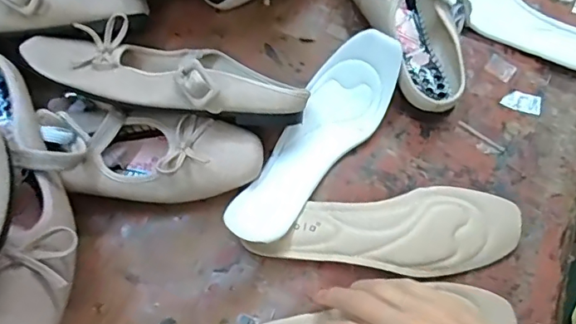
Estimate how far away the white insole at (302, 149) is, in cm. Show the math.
Endpoints: (387, 35), (249, 242)
Physical span ≈ 21.7 cm
Apparent span = sqrt((387 - 249)^2 + (242 - 35)^2) = 249 px
Focal length ≈ 500 px
Depth = focal length * physical span / apparent span = 500 * 21.7 / 249 = 43.6 cm
